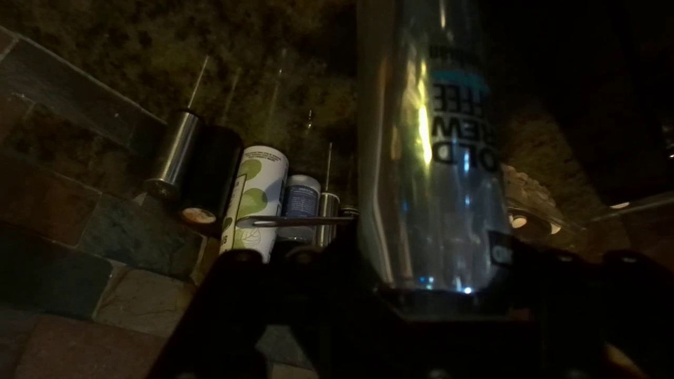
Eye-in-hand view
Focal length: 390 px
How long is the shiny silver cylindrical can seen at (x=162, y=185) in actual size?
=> 89 mm
